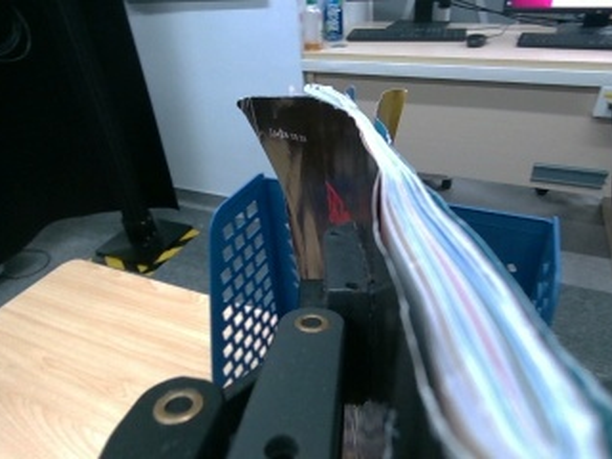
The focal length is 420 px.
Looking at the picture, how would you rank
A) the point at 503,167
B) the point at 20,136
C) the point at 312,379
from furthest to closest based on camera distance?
the point at 20,136, the point at 503,167, the point at 312,379

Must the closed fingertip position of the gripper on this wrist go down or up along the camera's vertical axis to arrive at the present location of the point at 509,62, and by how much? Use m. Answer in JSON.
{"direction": "up", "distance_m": 0.500}

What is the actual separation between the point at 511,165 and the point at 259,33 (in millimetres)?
971

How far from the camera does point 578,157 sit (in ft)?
4.031

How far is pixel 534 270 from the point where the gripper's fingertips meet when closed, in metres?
0.267

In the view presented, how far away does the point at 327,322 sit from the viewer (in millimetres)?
74

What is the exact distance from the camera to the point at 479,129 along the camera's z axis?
51.98 inches

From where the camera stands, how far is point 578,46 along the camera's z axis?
1202 millimetres

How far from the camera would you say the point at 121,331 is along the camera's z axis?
614 millimetres

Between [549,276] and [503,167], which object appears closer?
[549,276]

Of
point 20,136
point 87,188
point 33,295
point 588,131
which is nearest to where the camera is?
point 33,295

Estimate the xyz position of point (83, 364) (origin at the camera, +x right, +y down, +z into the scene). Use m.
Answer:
(-0.297, 0.181, 0.571)

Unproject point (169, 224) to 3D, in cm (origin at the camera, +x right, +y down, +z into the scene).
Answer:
(-62.5, -2.2, 195.2)

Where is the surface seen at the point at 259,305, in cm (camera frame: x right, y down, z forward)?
(-4.7, 7.7, 42.6)

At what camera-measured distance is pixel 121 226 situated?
1.993 m

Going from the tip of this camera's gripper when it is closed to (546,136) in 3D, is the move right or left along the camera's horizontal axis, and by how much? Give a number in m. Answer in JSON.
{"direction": "right", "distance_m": 0.729}

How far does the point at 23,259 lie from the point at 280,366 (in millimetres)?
2150

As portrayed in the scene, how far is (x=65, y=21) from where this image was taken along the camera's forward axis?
4.420 ft

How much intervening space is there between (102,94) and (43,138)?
1.097 ft

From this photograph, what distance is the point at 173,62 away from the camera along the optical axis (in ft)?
5.480

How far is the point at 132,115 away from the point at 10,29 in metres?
0.425

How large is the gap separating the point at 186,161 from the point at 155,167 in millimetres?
249

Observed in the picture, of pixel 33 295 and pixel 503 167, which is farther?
pixel 503 167

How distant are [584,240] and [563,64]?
2.533 ft

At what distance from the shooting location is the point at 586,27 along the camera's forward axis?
1.337 meters

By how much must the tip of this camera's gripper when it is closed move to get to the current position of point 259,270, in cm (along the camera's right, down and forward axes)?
(-6.1, 3.4, 30.2)
